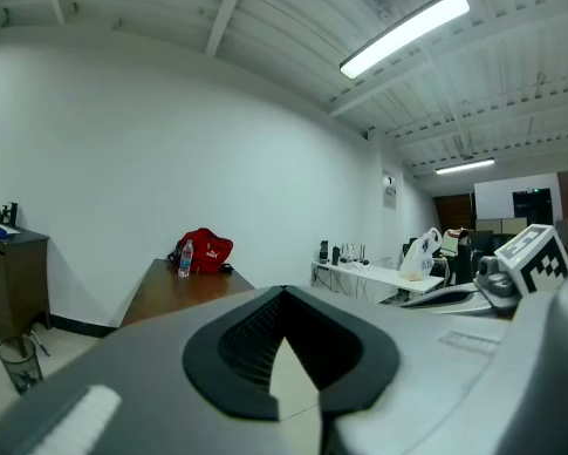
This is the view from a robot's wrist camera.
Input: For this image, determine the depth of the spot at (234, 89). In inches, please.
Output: 54.1 in
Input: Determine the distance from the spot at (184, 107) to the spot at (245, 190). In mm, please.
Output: 909 mm
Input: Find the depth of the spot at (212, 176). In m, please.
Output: 1.346 m
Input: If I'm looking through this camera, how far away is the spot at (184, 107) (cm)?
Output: 115.1 cm
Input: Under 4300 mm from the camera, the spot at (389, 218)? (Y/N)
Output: Y
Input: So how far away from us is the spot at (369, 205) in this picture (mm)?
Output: 2513 mm
